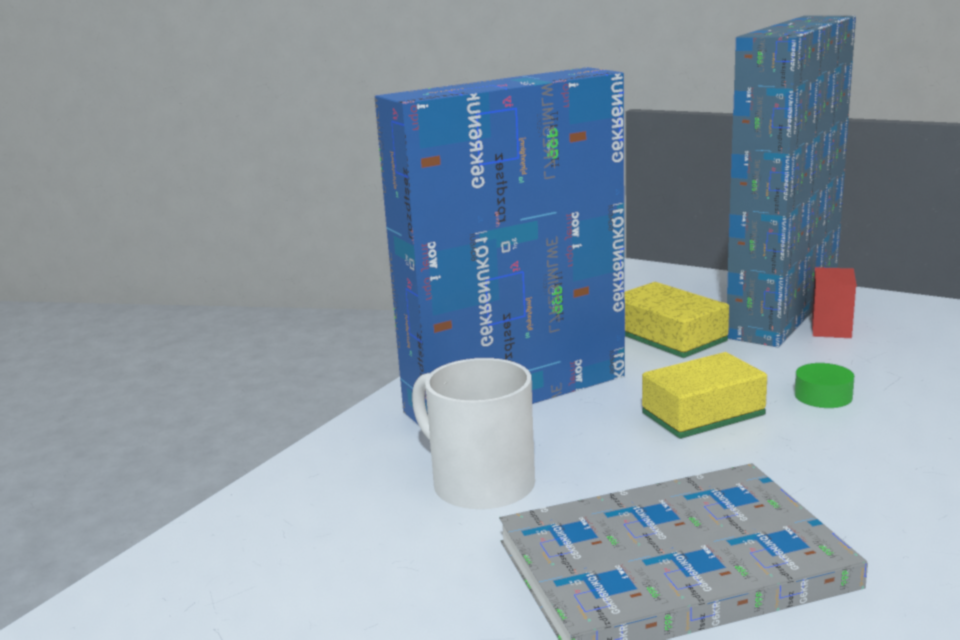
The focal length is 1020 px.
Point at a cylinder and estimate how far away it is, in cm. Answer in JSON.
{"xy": [824, 385], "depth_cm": 88.1}
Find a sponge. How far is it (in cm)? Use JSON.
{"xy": [674, 319], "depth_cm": 100.0}
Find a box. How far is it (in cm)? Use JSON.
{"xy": [786, 170], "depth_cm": 95.3}
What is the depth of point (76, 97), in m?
3.575
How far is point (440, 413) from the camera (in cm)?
74.9
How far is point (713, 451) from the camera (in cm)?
82.8
